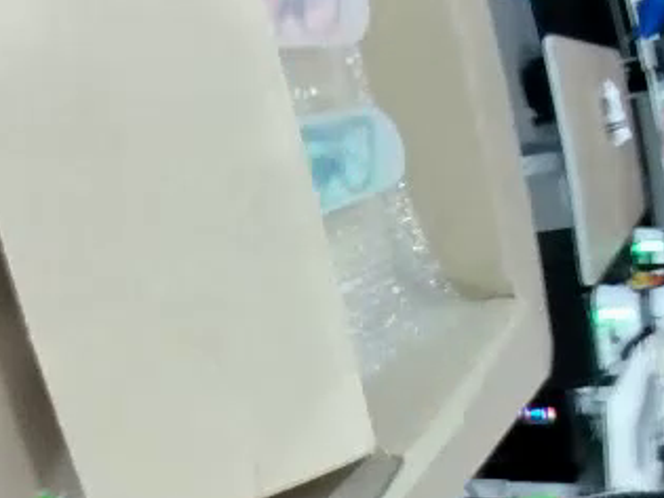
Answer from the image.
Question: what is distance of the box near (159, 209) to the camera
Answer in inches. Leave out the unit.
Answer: 11.5

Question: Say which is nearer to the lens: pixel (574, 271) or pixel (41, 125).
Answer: pixel (41, 125)

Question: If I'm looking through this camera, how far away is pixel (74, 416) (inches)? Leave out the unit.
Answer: 11.0

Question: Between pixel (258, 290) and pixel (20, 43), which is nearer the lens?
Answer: pixel (20, 43)

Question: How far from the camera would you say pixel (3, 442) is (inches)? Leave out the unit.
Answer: 11.3

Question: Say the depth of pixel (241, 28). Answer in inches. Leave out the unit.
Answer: 12.0

